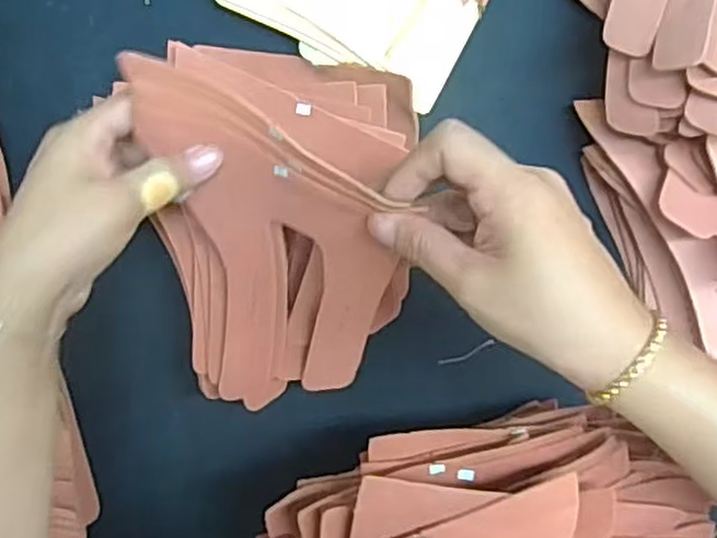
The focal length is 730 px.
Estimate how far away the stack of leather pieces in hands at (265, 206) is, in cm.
39.9
